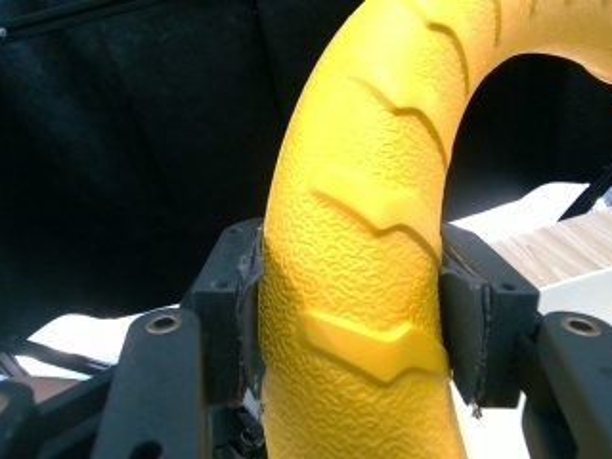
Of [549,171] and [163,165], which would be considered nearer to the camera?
[163,165]

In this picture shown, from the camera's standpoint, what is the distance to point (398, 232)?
8.1 cm

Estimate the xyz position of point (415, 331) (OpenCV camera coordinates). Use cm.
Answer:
(2.1, 1.9, 7.9)

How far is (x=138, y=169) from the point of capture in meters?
1.111

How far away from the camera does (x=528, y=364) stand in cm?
7.3

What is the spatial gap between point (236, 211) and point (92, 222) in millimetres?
402

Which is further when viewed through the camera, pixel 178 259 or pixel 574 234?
pixel 178 259

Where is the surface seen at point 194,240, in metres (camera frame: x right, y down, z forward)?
(-0.333, 0.031, 1.240)

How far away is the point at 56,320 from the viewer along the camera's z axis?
4.384 ft

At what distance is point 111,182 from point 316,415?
1175mm

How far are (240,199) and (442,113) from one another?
44.97 inches

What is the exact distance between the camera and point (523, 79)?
122.4cm

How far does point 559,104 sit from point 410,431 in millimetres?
1440

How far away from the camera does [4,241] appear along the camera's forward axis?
1.169 metres

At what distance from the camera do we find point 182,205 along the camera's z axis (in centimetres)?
118.0

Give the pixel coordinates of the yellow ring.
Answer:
(356,249)

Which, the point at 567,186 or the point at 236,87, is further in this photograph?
the point at 567,186

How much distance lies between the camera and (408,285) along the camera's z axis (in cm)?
8.0
